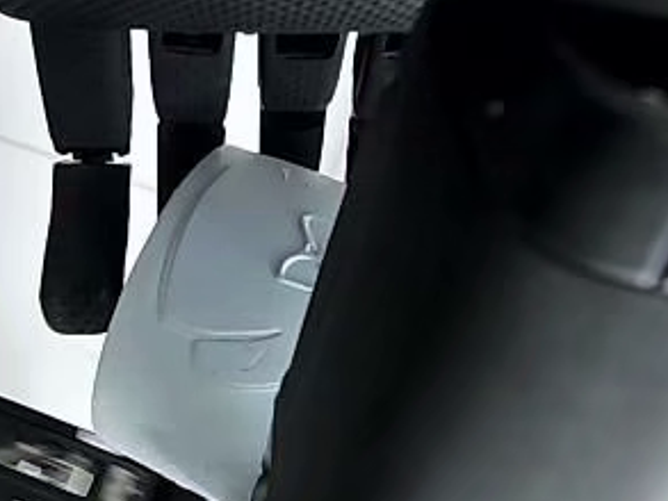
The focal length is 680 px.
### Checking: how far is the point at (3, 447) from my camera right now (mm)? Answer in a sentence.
The depth of the point at (3, 447) is 1032 mm.

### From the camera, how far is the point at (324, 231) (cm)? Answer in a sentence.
Looking through the camera, the point at (324, 231) is about 12 cm away.

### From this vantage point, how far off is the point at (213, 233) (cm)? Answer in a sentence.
The depth of the point at (213, 233) is 12 cm.

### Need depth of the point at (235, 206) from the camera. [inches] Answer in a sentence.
From the lens, the point at (235, 206) is about 5 in away.

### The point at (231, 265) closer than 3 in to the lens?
No.

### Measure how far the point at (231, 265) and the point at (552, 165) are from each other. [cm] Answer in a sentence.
The actual distance between the point at (231, 265) and the point at (552, 165) is close to 8 cm.

